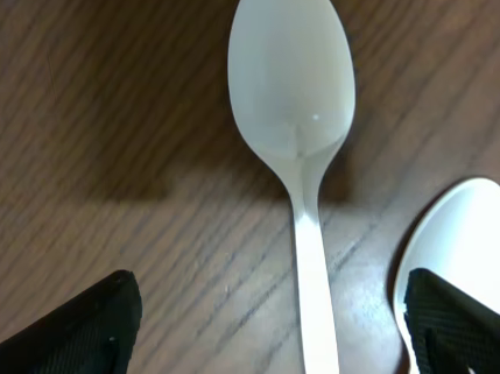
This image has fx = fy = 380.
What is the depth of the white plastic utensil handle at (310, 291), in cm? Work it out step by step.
Real span ≈ 1.0 cm
Edges: (298, 293), (329, 290)
Span in the image = √((329 − 298)² + (293 − 290)²) = 31 px
Depth = focal length × real span / span in the image = 380 × 1.0 / 31 = 12.3 cm
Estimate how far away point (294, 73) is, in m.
0.115
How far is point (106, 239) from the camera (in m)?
0.130
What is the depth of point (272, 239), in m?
0.127
